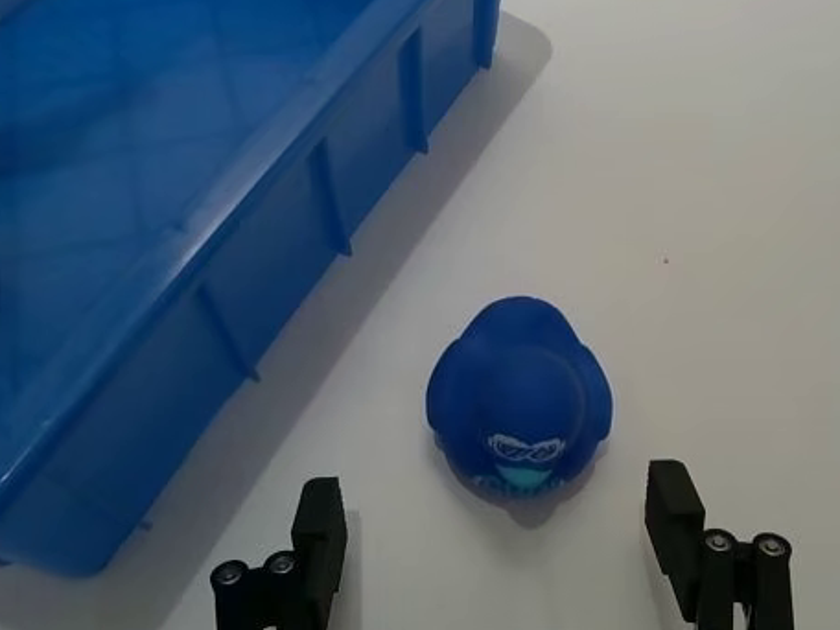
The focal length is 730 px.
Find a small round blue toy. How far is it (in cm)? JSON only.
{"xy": [520, 400], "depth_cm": 16.3}
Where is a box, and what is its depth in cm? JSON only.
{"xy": [349, 105], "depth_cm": 17.5}
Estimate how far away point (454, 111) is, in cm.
26.1
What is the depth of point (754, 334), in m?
0.223
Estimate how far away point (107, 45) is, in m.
0.261
